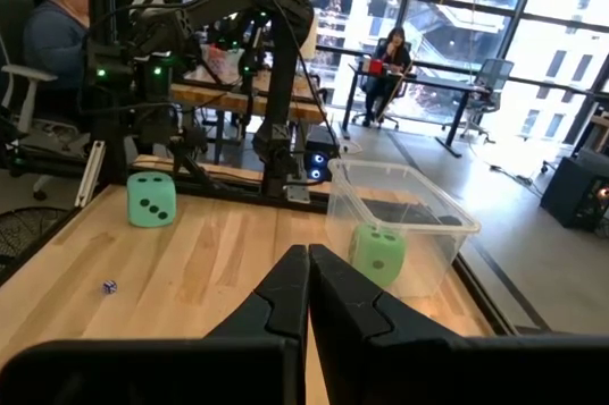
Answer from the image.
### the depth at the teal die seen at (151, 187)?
0.666 m or so.

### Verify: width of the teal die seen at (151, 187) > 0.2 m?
no

